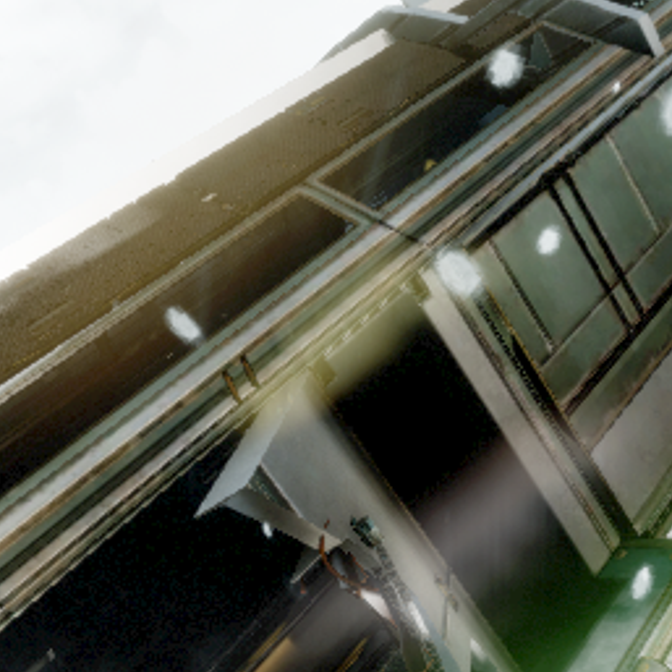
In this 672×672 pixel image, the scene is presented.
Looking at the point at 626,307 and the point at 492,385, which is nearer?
the point at 492,385

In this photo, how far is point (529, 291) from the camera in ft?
20.0

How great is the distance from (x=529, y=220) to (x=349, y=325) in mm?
1715

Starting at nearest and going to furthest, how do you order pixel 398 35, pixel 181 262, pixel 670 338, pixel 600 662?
pixel 600 662 < pixel 181 262 < pixel 670 338 < pixel 398 35

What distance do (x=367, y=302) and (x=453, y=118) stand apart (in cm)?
1122

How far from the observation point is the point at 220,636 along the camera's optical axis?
10.6 meters

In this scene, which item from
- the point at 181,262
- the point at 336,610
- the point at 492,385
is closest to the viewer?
the point at 492,385

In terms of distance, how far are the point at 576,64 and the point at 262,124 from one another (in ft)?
10.1

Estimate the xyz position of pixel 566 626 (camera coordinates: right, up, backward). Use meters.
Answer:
(1.70, -2.14, -5.84)

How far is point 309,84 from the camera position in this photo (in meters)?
9.32

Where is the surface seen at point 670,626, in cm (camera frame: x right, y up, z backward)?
(225, -195, -528)

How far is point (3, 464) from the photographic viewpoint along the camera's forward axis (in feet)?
36.0

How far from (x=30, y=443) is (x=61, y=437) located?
4.04ft

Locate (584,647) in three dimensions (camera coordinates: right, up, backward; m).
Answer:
(1.74, -2.18, -5.52)

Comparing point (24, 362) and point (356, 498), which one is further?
point (24, 362)

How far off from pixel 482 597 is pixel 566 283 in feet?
7.99

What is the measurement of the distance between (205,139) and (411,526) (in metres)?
4.90

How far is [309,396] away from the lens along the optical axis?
4.84 m

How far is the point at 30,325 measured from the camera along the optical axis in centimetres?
659

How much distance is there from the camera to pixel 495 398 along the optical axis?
5.92 m

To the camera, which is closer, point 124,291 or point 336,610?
point 124,291

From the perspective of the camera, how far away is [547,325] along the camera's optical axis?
6.12 metres

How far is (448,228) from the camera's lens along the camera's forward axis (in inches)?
245
